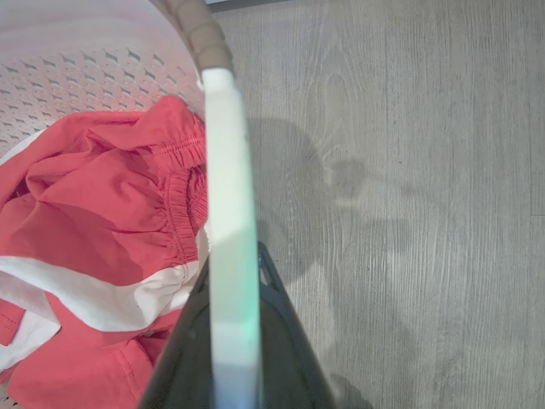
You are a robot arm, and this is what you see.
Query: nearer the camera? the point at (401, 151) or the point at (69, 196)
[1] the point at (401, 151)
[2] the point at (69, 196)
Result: [2]
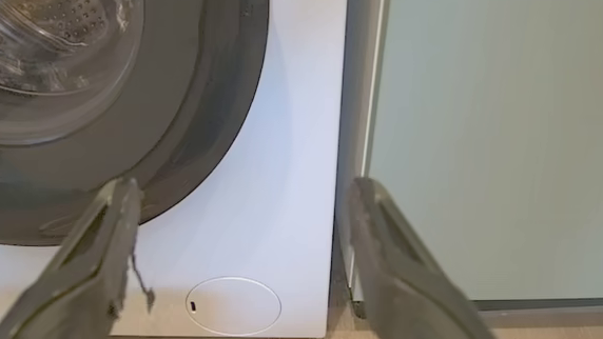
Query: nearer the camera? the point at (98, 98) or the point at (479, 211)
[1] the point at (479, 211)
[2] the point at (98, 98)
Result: [2]
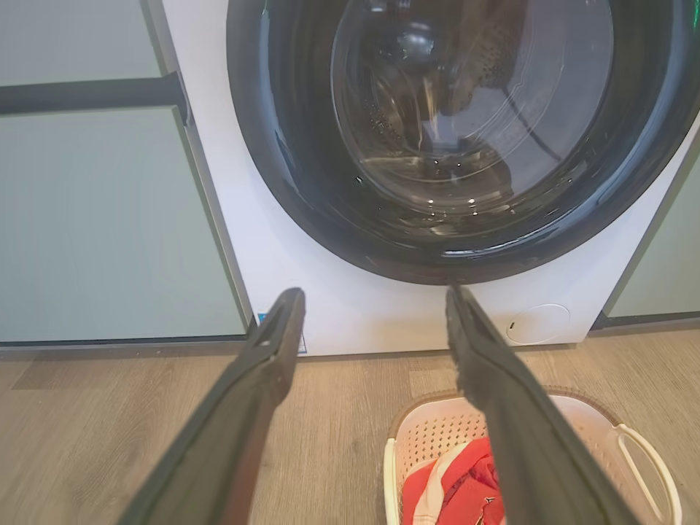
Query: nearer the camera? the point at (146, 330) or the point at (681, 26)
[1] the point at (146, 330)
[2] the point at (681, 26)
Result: [2]
